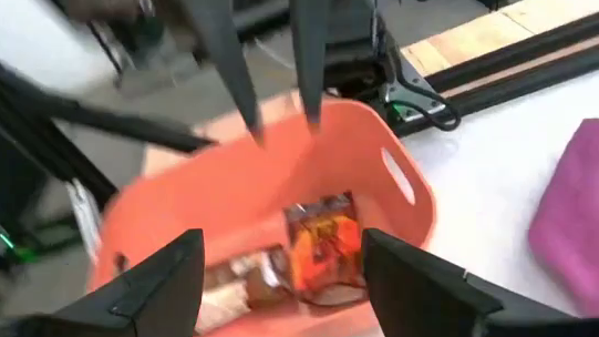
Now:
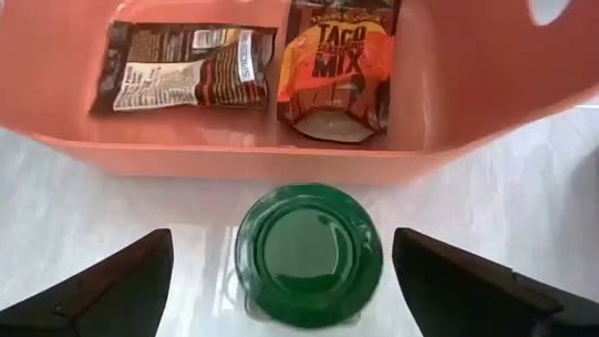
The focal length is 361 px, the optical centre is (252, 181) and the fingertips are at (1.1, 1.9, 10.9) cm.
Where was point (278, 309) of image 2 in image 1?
out of view
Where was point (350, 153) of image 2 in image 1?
[352, 310]
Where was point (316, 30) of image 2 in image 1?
[306, 233]
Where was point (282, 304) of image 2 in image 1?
out of view
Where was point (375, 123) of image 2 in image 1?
[362, 282]
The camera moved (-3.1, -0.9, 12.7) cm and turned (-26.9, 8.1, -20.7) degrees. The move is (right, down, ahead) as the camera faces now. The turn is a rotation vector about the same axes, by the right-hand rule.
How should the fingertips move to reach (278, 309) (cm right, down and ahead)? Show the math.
In image 1: out of view, so can't triangulate
Estimated depth ≈ 9.9 cm
Right of the camera = (x − centre x) × depth / focal length = (278 − 252) × 9.9 / 361 = 0.7 cm
Down from the camera = (y − centre y) × depth / focal length = (309 − 181) × 9.9 / 361 = 3.5 cm
Offset = (right, down, depth) − fingertips = (0.7, 3.5, 9.9) − (1.1, 1.9, 10.9) = (-0.4, 1.6, -1.0) cm
Between the fingers? maybe
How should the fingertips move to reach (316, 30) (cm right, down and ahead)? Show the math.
In image 1: (306, 233)
Lens distortion: small
With the camera's turn undone = (306, 233) rotated by (26.9, -8.1, 20.7) degrees = (265, 70)
Shift in x = 265 − 316 = -51 px
Pixels from centre = 265 − 252 = 13 px
Depth = (focal length × move right − pixels from centre × move ahead) / shift = (361 × (-3.1) − 13 × 12.7) / (-51) = (-1119.1 − 165.1) / (-51) = -1284.2 / (-51) = 25.2 cm
Right of the camera = (x − centre x) × depth / focal length = (316 − 252) × 25.2 / 361 = 4.5 cm
Down from the camera = (y − centre y) × depth / focal length = (30 − 181) × 25.2 / 361 = -10.5 cm
Offset = (right, down, depth) − fingertips = (4.5, -10.5, 25.2) − (1.1, 1.9, 10.9) = (3.4, -12.4, 14.3) cm
Between the fingers? no
